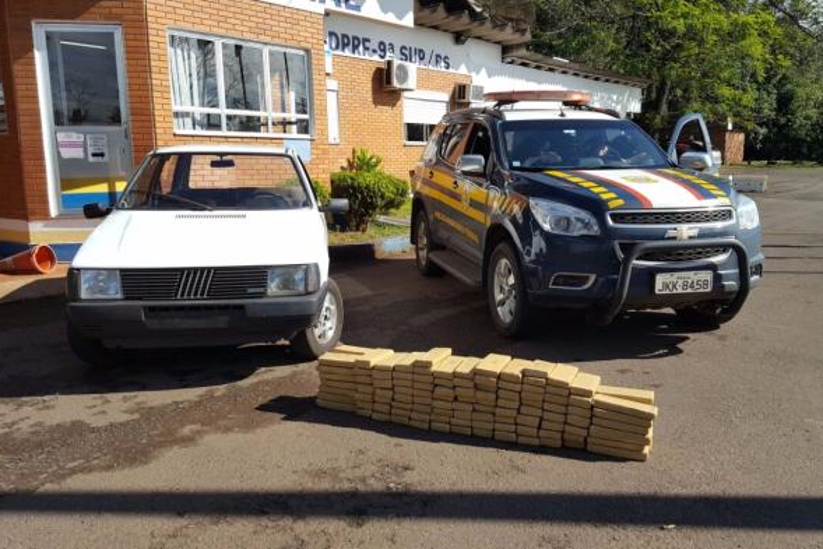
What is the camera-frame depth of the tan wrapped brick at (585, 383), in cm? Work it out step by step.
Edge pixels: (570, 384), (600, 384)
Physical span across the line of sight: about 16.4 cm
Apparent span = 600 - 570 = 30 px
Focal length: about 690 px
Depth = focal length * physical span / apparent span = 690 * 16.4 / 30 = 377.2 cm
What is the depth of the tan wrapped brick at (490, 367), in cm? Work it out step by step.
Edge pixels: (475, 376), (510, 357)
Physical span across the line of sight: about 23.8 cm
Apparent span = sqrt((510 - 475)^2 + (376 - 357)^2) = 40 px
Depth = focal length * physical span / apparent span = 690 * 23.8 / 40 = 410.6 cm
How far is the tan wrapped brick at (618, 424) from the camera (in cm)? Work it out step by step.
Edge pixels: (592, 418), (651, 429)
Physical span across the line of sight: about 31.7 cm
Apparent span = sqrt((651 - 592)^2 + (429 - 418)^2) = 60 px
Depth = focal length * physical span / apparent span = 690 * 31.7 / 60 = 364.6 cm
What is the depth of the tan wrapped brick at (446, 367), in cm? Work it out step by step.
Edge pixels: (434, 377), (463, 357)
Physical span across the line of sight: about 20.7 cm
Apparent span = sqrt((463 - 434)^2 + (377 - 357)^2) = 35 px
Depth = focal length * physical span / apparent span = 690 * 20.7 / 35 = 408.1 cm
